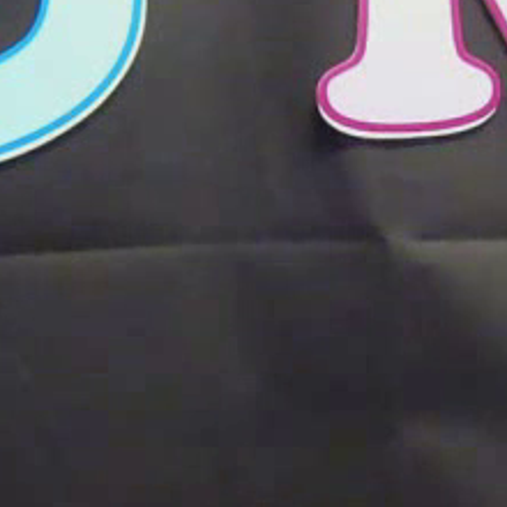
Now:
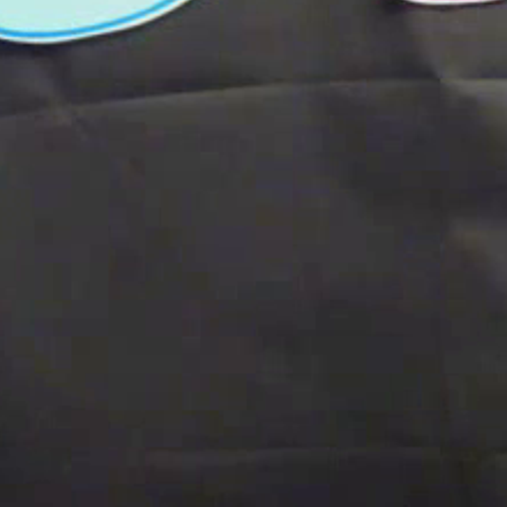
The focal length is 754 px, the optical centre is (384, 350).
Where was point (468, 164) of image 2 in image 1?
[420, 345]
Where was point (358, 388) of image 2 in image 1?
out of view
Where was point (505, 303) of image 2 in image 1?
out of view
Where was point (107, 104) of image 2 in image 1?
out of view
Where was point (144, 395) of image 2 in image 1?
out of view
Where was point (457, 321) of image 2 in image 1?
out of view
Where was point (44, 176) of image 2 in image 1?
out of view
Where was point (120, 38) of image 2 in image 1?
out of view
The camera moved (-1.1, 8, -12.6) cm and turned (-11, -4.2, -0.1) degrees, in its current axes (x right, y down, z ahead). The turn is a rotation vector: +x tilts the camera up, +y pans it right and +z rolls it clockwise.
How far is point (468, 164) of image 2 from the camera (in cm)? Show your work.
Match in image 1: (420, 345)
Lens distortion: too large to triangulate
Depth by eye ≈ 61.2 cm
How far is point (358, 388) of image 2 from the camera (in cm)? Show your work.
Match in image 1: out of view, so can't triangulate
Depth by eye ≈ 70.9 cm
